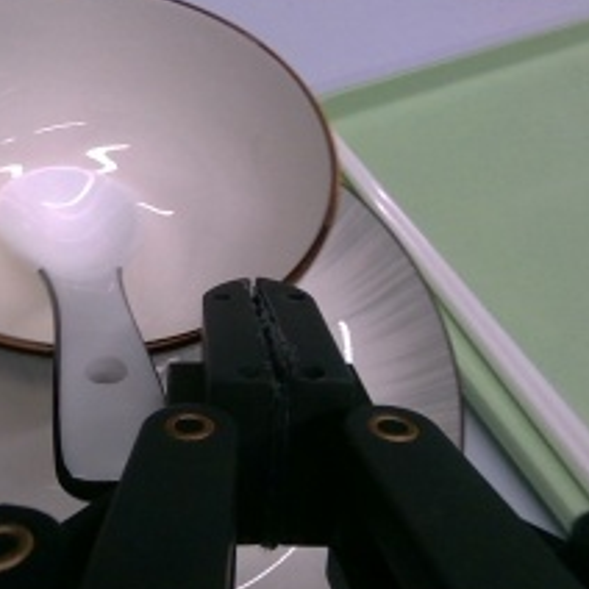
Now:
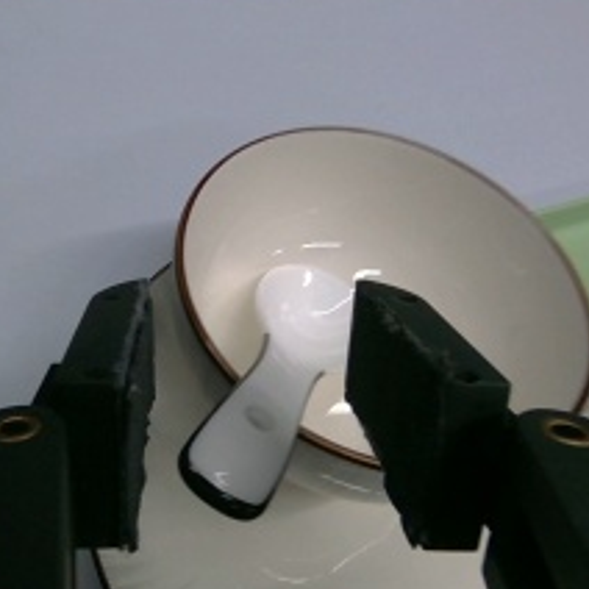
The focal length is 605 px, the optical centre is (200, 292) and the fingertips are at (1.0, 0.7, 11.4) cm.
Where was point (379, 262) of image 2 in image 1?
[123, 134]
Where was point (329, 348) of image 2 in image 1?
[99, 241]
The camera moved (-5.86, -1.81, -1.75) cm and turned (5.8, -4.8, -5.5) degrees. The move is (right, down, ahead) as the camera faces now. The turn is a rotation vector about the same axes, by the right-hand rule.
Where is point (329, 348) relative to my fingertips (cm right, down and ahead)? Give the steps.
Match in image 1: (99, 241)
Lens distortion: small
Without the rotation = (99, 241) rotated by (-5.8, 4.8, 5.5) degrees = (153, 296)
Shift in x = 153 - 329 = -176 px
Pixels from centre = 153 - 200 = -47 px
Depth = (focal length * move right - pixels from centre * move ahead) / shift = (605 * (-5.86) - (-47) * (-1.75)) / (-176) = (-3545.3 - 82.25) / (-176) = -3627.55 / (-176) = 20.6 cm
Right of the camera = (x - centre x) * depth / focal length = (329 - 200) * 20.6 / 605 = 4.4 cm
Down from the camera = (y - centre y) * depth / focal length = (348 - 292) * 20.6 / 605 = 1.9 cm
From the fingertips = (right, down, depth) - fingertips = (4.4, 1.9, 20.6) - (1.0, 0.7, 11.4) = (3.4, 1.2, 9.2) cm
Is that point where the fingertips would close? no
